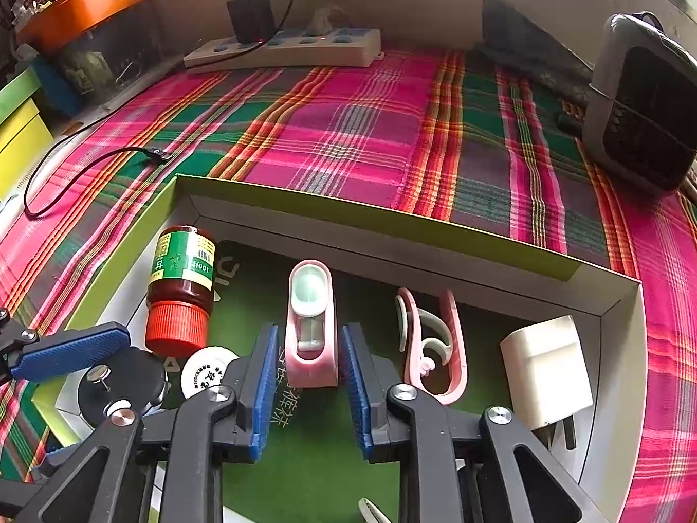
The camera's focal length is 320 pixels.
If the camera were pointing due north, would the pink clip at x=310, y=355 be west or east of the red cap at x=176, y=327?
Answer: east
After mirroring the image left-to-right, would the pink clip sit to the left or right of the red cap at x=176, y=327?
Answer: left
